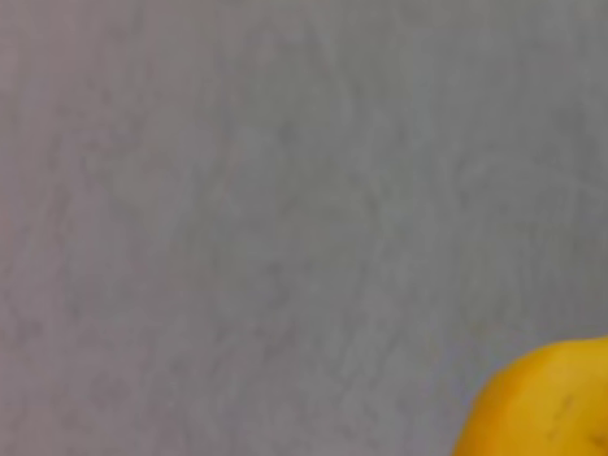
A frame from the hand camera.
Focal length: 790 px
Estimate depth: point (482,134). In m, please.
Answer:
around 0.659 meters
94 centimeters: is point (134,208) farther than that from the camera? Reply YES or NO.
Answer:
NO
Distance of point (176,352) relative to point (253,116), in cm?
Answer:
around 17.3 centimeters
